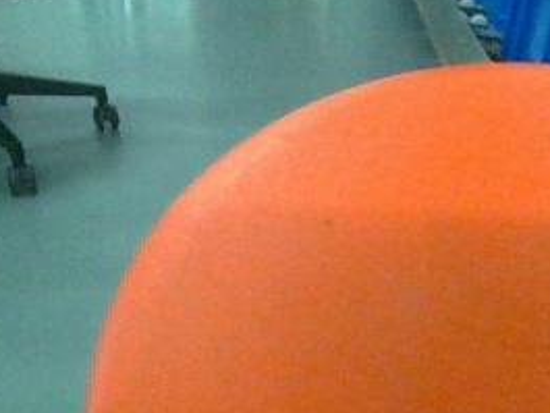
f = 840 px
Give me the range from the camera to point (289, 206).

roughly 2.9 in

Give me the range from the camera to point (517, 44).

roughly 41.1 in

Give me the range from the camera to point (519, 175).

roughly 2.9 in

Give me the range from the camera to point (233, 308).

roughly 2.7 in

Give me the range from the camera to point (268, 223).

roughly 2.9 in

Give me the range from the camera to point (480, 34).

roughly 47.7 in

